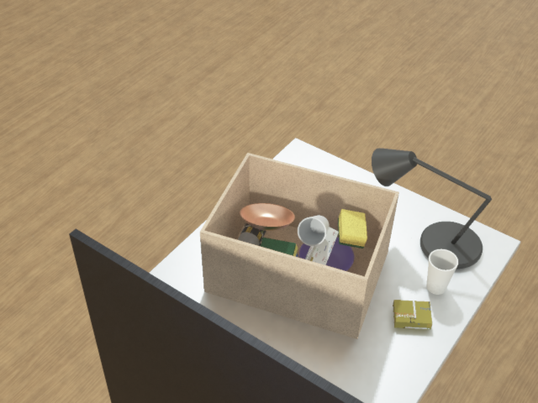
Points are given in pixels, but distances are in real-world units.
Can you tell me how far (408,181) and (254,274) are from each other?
1.872 metres

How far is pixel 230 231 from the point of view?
1.951m

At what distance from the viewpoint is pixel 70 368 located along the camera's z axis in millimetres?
2750

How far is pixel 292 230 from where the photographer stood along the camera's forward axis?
2.044 m

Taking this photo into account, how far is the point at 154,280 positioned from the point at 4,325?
160.3cm

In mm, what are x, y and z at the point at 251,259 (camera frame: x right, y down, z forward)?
(-40, 135, 1738)

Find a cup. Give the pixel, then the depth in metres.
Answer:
(313, 230), 1.850 metres

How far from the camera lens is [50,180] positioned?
3.464 meters

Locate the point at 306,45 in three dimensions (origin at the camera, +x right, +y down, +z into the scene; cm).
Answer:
(21.3, -89.0, 429.9)

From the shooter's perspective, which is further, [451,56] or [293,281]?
[451,56]

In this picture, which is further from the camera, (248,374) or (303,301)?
(303,301)

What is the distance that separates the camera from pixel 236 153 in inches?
142.60

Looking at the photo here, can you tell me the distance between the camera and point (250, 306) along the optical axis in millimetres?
1861

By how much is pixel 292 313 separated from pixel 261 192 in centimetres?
35.8

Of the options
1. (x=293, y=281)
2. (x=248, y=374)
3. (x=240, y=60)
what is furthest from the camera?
(x=240, y=60)

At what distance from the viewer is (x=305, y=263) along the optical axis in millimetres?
1678

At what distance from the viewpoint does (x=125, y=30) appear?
4384mm

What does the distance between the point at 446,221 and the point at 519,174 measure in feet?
5.412
